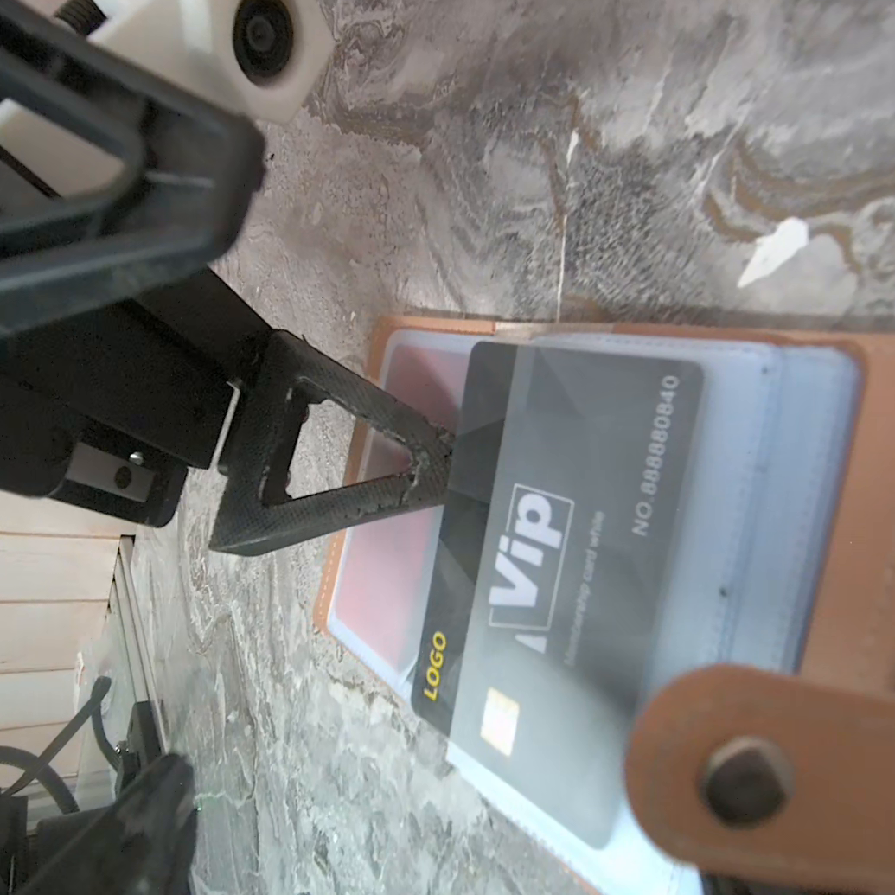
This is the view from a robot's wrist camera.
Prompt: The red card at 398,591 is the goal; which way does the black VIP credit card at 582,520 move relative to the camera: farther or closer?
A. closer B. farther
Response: B. farther

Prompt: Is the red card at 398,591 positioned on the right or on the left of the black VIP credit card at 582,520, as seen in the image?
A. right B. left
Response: B. left

